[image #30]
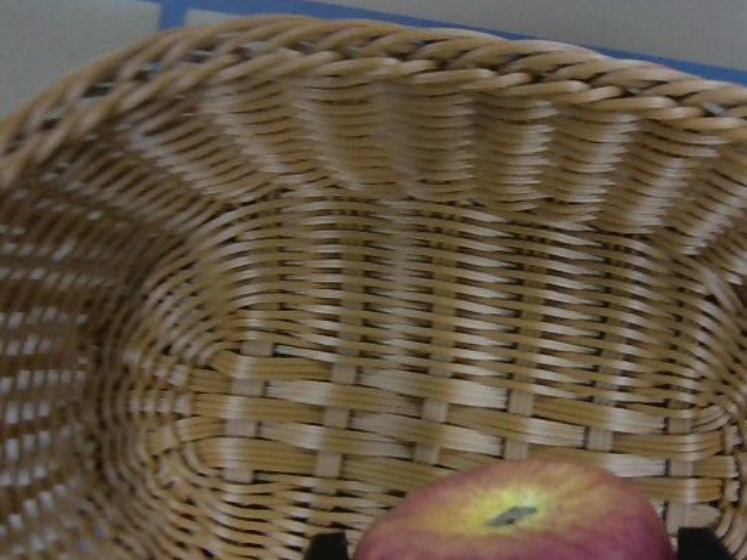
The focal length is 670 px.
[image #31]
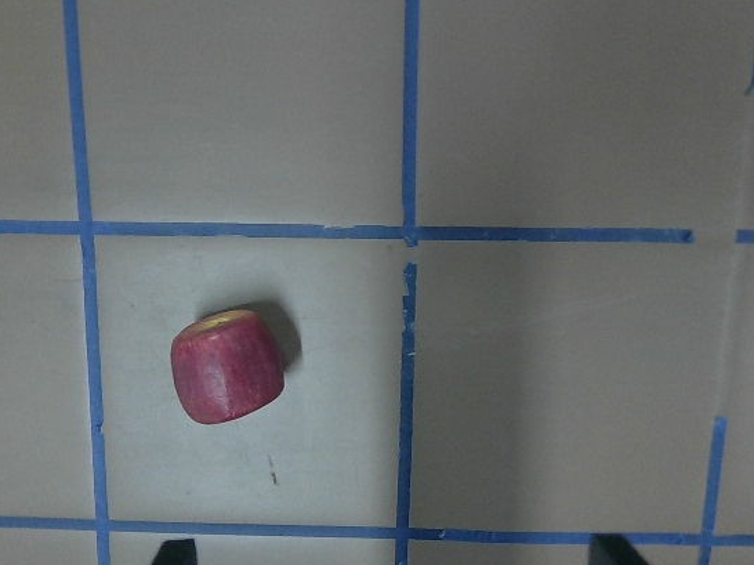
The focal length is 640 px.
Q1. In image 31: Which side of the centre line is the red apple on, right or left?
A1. left

